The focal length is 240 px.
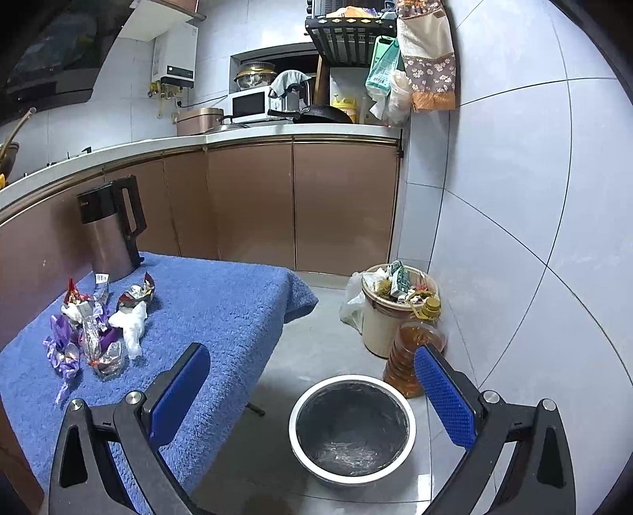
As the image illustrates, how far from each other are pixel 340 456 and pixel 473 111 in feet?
3.171

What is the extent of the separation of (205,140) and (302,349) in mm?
1057

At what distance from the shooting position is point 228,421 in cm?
24.3

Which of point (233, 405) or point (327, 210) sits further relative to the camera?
point (327, 210)

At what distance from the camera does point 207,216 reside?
1144mm

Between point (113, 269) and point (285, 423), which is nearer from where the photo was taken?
point (113, 269)

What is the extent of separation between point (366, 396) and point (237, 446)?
41.1cm

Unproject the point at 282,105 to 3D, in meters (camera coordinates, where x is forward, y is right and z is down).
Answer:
(1.243, -0.184, -1.059)

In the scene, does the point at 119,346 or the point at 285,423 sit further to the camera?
the point at 285,423

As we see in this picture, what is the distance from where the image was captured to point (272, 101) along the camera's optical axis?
48.85 inches

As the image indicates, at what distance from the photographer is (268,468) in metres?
0.504

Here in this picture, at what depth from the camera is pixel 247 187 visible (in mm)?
1071

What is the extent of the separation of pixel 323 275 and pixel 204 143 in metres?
0.899

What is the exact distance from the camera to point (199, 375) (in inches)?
3.68

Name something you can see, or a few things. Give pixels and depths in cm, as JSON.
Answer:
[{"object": "empty black-lined bin", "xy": [352, 428], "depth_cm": 52.8}, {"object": "full cream trash bin", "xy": [392, 313], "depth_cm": 71.8}]

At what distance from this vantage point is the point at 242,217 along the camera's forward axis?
115.6 centimetres

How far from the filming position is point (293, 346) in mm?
921

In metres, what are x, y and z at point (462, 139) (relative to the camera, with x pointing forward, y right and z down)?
(0.535, 0.445, -0.401)
